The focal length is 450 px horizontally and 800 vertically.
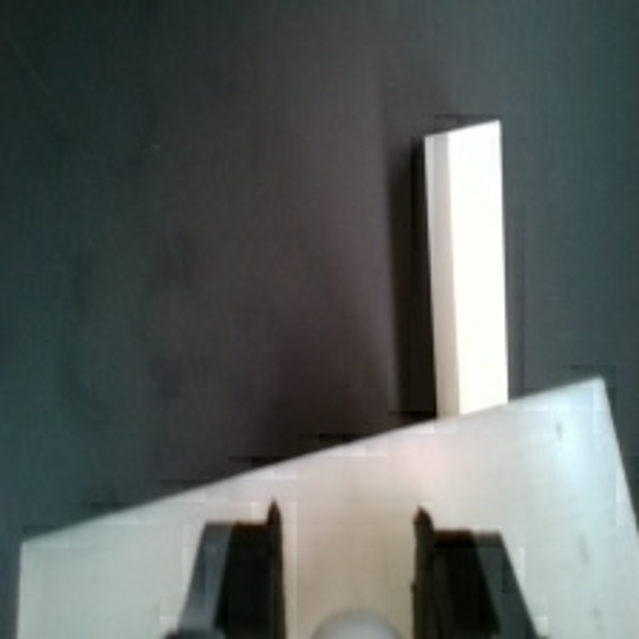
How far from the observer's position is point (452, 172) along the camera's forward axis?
174 mm

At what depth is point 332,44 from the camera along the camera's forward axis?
0.193 m

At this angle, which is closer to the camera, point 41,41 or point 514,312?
point 41,41

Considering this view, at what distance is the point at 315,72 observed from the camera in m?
0.194

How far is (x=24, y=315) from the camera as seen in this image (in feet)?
0.638

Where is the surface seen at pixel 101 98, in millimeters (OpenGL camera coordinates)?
(-92, 50, -188)

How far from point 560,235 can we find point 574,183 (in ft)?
0.047

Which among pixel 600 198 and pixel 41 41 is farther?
pixel 600 198

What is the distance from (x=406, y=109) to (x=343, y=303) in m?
0.056

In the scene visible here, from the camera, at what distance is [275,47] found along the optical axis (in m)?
0.192

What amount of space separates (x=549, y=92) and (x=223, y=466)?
0.176 metres

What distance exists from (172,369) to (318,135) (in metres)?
0.087

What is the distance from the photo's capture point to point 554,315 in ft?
0.706

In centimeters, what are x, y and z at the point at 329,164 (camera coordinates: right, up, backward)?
(0.2, 3.7, -19.9)

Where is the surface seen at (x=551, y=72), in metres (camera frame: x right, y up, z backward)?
(0.102, 0.061, -0.203)

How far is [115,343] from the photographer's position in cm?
19.9

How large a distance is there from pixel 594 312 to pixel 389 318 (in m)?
0.100

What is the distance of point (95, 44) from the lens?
18.5cm

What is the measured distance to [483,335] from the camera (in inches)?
7.18

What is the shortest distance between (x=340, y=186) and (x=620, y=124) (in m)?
0.131
